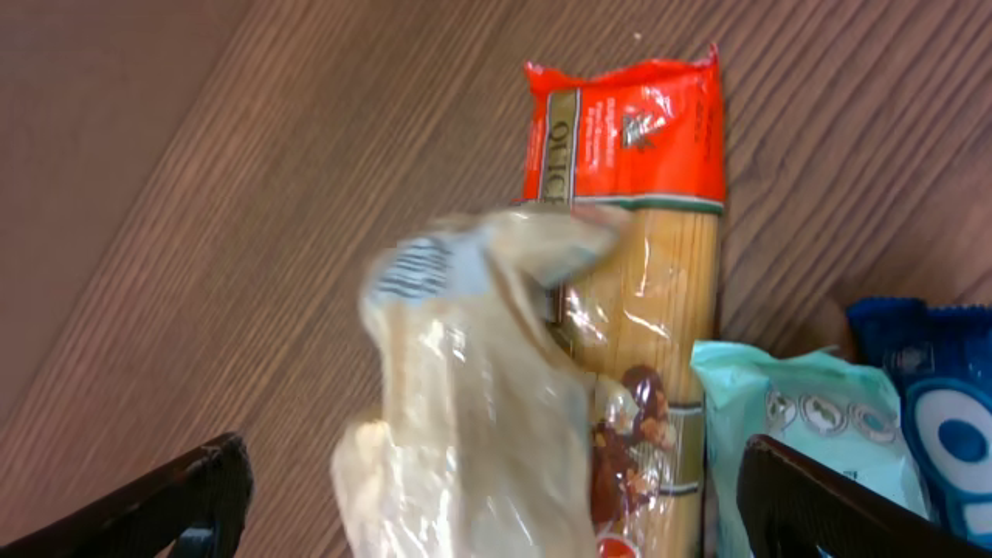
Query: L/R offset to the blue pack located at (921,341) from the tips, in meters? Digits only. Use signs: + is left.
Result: -0.143
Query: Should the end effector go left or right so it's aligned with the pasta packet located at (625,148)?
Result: right
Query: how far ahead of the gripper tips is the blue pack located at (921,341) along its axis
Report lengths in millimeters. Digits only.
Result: 71
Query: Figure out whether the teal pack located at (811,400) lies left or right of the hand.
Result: right
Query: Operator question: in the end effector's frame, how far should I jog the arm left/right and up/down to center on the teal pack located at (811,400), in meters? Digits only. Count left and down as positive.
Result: -0.102, 0.032
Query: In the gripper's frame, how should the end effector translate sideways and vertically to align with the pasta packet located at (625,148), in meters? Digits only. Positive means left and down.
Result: -0.051, -0.035
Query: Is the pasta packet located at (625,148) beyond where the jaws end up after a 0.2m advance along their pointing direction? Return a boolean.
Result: False
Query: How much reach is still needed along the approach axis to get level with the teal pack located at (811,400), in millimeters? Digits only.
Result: 58
